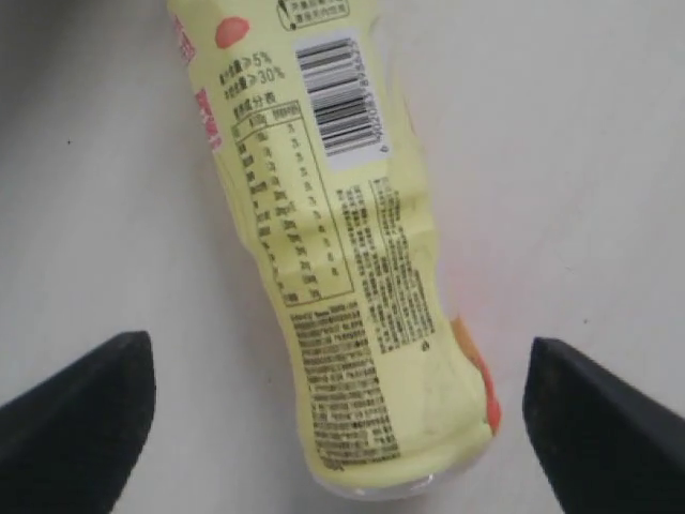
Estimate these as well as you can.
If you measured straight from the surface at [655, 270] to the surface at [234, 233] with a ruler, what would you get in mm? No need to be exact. 157
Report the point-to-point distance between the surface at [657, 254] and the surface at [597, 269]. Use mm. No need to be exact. 21
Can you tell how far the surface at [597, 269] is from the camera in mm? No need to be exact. 195
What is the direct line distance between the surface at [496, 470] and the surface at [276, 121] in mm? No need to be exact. 155
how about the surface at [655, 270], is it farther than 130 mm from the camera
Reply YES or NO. YES.
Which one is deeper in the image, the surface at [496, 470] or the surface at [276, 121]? surface at [496, 470]
